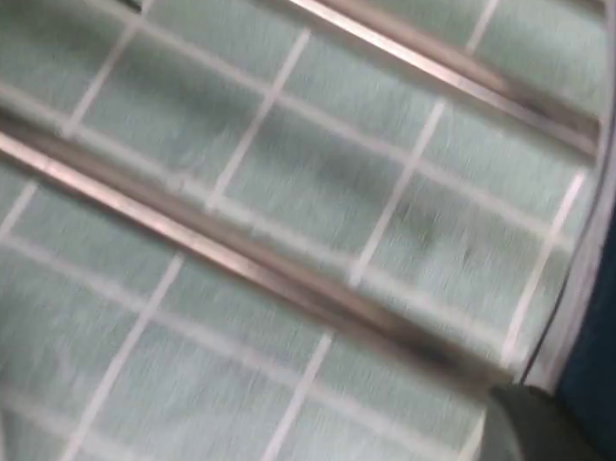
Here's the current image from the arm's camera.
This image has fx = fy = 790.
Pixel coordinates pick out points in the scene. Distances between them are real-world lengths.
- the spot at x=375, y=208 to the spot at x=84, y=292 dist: 95mm
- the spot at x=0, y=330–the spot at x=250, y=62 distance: 117mm
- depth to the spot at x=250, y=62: 262mm
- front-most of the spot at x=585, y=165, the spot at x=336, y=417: The spot at x=336, y=417
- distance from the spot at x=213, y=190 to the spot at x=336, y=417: 79mm
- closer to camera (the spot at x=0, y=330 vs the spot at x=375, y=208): The spot at x=0, y=330
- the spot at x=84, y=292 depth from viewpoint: 230mm
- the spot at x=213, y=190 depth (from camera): 246mm
